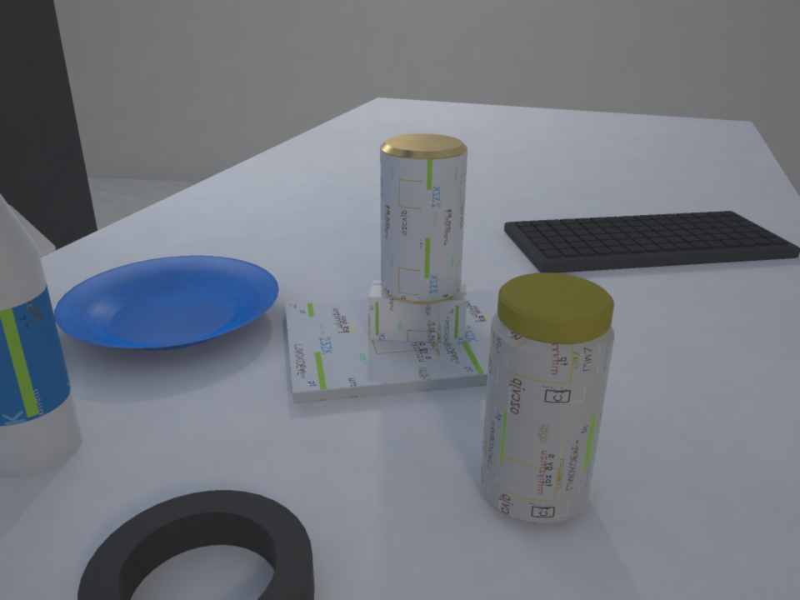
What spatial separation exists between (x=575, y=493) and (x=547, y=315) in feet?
0.377

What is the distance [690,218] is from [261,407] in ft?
1.949

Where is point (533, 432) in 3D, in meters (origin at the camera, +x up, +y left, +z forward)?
(-0.071, -0.072, 0.373)

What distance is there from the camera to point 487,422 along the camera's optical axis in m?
0.400

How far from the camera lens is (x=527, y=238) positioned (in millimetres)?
791

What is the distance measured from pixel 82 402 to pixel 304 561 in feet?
0.838

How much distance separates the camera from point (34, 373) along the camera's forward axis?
1.376 ft

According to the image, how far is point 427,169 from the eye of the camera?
50.1cm

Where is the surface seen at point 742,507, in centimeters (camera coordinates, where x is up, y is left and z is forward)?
(-12.5, -20.6, 42.0)

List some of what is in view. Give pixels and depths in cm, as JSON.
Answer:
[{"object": "box", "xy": [417, 318], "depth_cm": 56.8}, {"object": "keyboard", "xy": [645, 242], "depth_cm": 77.5}]

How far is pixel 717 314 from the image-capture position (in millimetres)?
653

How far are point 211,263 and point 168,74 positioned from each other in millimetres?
2917

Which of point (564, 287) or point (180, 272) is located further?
point (180, 272)

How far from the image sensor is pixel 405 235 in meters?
0.526

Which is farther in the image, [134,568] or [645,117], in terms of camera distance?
[645,117]

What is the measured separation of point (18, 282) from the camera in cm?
39.7

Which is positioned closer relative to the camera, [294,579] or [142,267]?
[294,579]

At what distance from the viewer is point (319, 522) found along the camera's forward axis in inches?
16.00
